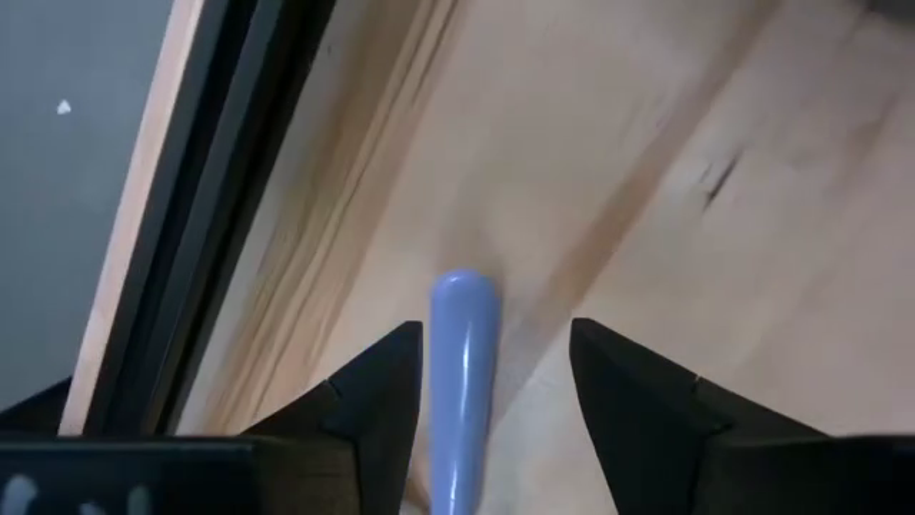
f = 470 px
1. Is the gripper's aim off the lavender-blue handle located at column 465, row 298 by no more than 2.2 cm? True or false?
True
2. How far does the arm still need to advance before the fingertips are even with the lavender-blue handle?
1 cm
